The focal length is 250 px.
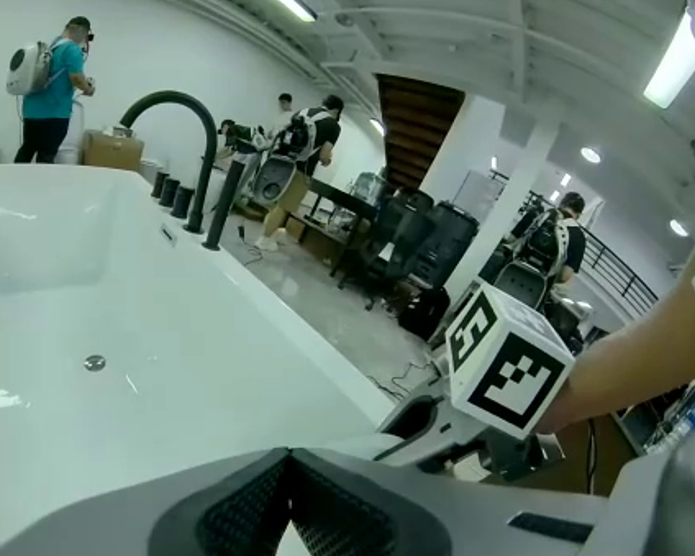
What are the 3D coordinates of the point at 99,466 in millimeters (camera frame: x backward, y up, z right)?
(-258, -390, -519)

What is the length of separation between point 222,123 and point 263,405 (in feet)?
12.704

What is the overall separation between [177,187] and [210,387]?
563 mm

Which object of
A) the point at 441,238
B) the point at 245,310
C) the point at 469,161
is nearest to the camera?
the point at 245,310

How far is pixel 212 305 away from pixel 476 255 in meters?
2.663

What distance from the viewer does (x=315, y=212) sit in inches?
127.48

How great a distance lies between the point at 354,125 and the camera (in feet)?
15.463

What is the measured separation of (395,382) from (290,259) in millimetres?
1561

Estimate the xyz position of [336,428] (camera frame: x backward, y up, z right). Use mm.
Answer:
(-292, -198, -7)

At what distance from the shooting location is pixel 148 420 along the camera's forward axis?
0.423 metres

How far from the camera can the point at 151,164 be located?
7.101 ft

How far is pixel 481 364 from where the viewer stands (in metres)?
0.153

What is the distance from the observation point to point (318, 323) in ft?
5.280

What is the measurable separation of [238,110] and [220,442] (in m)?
4.096

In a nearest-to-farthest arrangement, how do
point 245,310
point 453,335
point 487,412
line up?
point 487,412, point 453,335, point 245,310

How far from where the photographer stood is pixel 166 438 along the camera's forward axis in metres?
0.414

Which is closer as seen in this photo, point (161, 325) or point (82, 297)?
point (161, 325)

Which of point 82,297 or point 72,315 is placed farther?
point 82,297

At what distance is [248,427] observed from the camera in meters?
0.357

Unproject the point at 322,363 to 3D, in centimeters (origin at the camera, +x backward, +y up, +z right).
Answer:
(-32.6, -11.6, -3.2)

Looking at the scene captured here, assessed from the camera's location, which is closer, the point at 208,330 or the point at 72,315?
the point at 208,330

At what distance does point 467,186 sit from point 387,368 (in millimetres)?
3526

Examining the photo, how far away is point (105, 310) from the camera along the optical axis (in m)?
0.621
